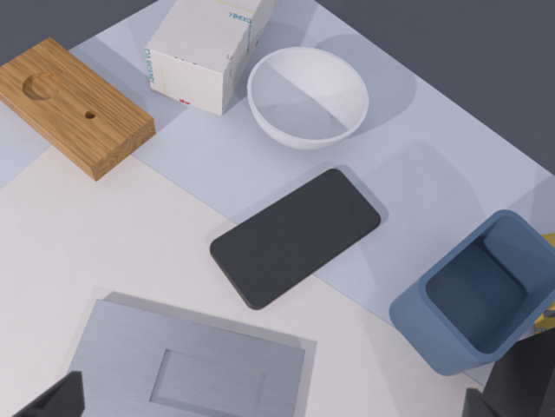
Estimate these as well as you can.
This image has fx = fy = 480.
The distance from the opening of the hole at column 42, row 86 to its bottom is 0.6cm.
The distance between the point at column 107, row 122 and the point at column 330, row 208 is 22.1cm.
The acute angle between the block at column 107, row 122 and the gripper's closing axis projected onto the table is 37°.
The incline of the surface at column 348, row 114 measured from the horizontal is 56°.
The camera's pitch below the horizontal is 62°.
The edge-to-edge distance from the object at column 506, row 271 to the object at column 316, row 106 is 13.5cm.
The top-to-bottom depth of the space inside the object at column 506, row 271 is 6.1cm.
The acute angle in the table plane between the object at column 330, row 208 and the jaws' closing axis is 39°.
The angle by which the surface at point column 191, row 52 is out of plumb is 90°.
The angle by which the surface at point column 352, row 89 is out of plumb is 21°.
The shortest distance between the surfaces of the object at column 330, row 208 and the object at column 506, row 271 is 5.9cm.
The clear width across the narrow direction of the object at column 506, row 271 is 6.6cm.
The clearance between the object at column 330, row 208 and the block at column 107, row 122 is 12.0cm.
